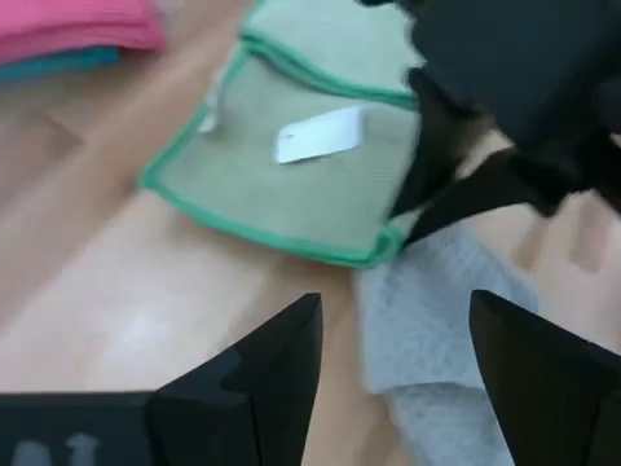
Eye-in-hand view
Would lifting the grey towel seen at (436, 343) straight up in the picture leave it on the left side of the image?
no
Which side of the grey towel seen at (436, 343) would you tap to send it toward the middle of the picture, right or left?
right
